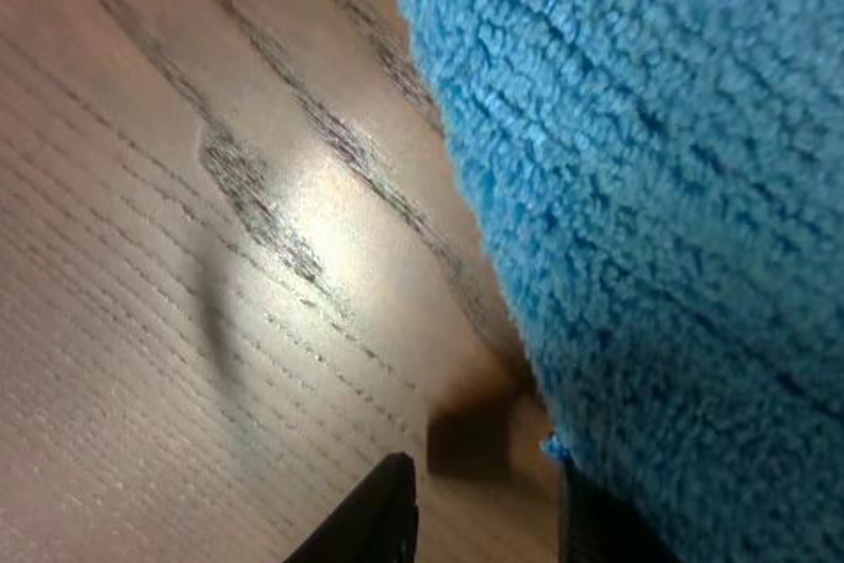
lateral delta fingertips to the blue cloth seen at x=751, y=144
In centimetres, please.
3.1 centimetres to the right

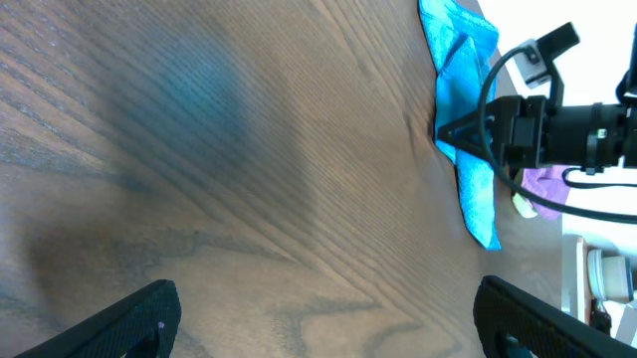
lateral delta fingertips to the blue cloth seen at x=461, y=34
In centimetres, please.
17.7 centimetres to the right

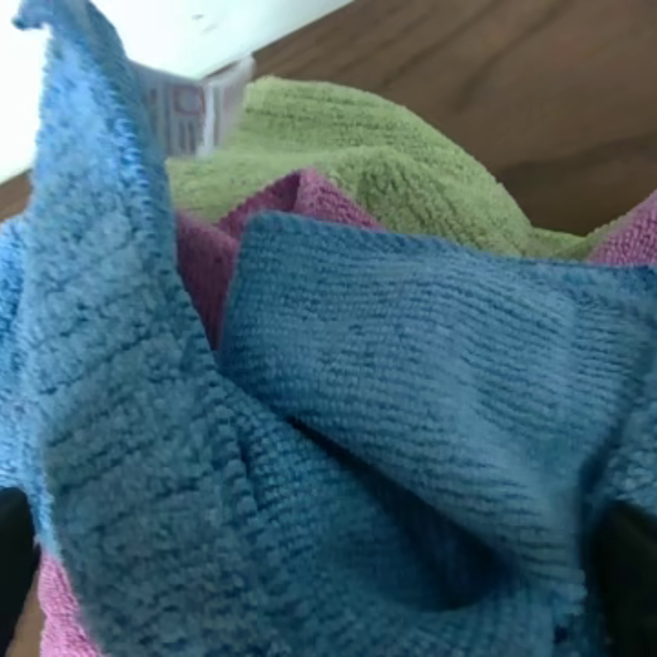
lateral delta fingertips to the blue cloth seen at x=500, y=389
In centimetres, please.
2.9 centimetres to the right

